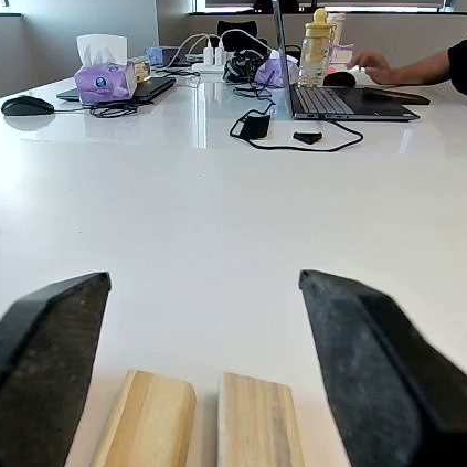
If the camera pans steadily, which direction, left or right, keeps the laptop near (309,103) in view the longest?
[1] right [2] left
[1]
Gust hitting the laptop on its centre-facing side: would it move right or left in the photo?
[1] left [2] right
[2]
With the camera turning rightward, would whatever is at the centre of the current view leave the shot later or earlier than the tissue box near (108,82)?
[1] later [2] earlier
[1]
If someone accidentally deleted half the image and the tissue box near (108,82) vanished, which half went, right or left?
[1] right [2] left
[2]
